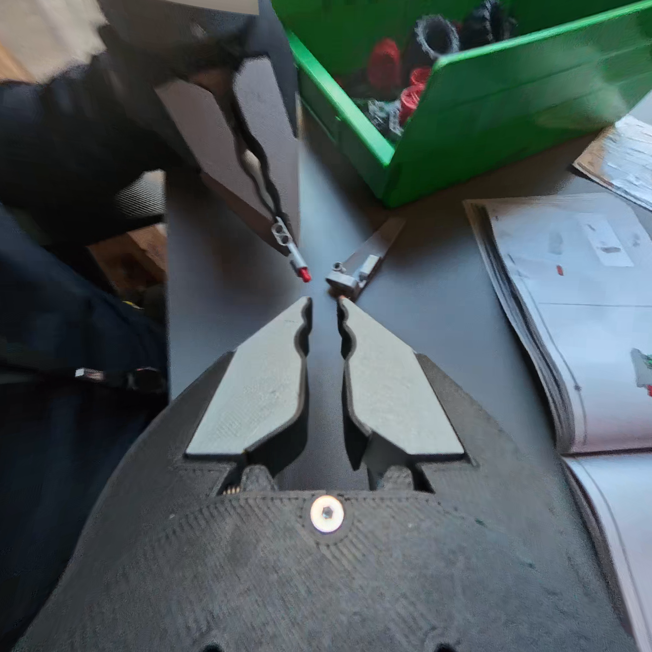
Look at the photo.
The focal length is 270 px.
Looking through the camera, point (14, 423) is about 164 mm away.
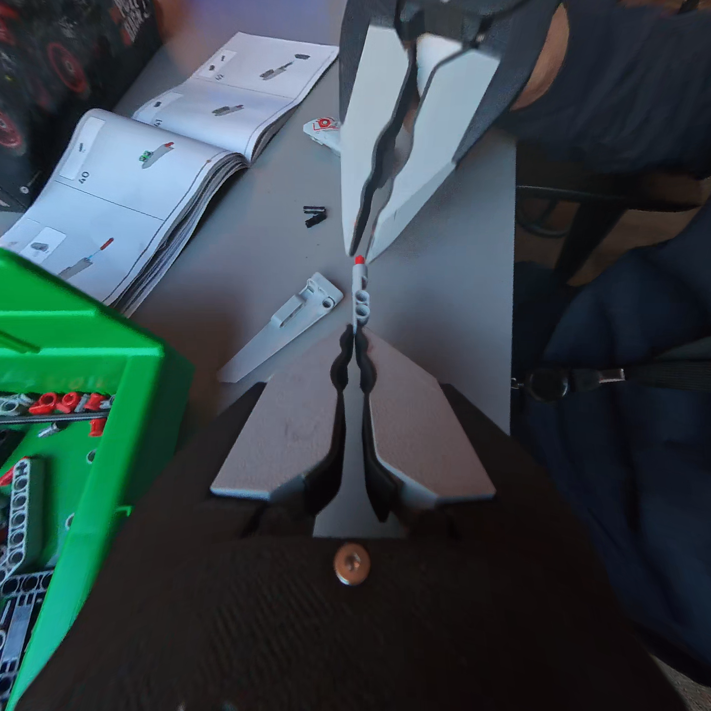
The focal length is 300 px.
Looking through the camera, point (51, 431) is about 156 mm away.
